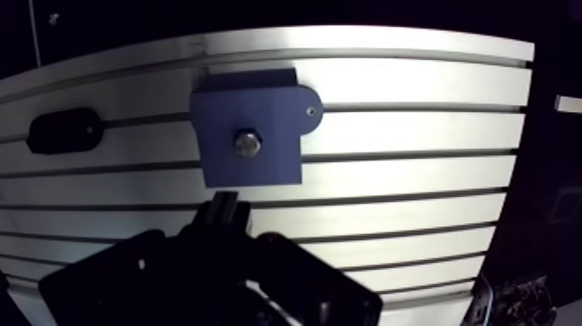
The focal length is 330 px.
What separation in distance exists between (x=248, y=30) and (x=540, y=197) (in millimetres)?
1960

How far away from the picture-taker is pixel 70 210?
1.149 ft

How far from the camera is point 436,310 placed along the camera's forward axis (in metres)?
0.42

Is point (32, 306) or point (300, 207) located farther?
point (32, 306)

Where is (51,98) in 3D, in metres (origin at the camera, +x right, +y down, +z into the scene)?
(-0.252, -0.079, 0.283)

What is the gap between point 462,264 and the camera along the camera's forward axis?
0.39 meters

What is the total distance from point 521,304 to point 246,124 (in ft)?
7.54

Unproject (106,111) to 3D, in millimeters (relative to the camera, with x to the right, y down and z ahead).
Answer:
(-180, -60, 292)

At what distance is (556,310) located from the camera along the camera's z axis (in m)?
1.53

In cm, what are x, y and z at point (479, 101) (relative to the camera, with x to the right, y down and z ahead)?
(19.0, -7.0, 28.5)

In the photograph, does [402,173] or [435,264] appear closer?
[402,173]

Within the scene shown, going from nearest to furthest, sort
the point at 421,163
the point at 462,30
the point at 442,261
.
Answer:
the point at 462,30, the point at 421,163, the point at 442,261

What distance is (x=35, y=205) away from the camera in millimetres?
348

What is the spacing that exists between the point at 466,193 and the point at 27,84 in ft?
1.68

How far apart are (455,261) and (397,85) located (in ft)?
0.83

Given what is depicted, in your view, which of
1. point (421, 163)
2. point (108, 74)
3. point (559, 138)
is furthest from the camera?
point (559, 138)

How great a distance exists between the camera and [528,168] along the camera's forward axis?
1414 millimetres

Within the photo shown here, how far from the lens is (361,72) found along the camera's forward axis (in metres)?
0.28

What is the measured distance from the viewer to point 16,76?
268 mm

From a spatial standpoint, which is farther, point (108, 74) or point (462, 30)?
point (108, 74)

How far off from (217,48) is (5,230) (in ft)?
1.44

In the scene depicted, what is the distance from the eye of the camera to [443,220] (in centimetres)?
35.3

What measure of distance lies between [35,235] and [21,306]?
226 millimetres
